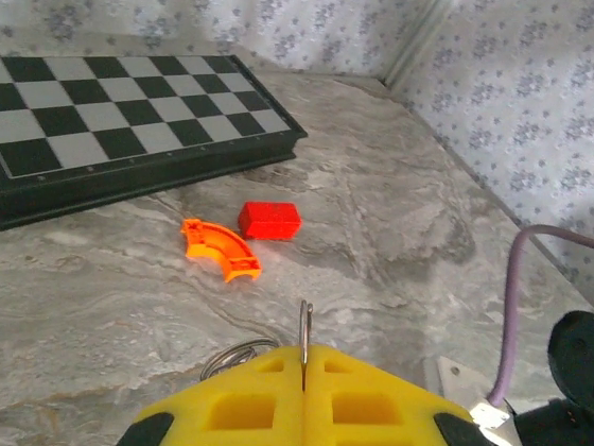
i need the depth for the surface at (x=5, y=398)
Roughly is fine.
Approx. 0.27 m.

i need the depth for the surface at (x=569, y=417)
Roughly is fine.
Approx. 0.27 m.

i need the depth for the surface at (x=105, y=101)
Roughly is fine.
Approx. 0.43 m.

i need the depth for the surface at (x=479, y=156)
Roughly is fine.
Approx. 0.83 m.

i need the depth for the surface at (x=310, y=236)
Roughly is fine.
Approx. 0.49 m.

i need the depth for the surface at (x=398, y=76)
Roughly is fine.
Approx. 0.93 m.

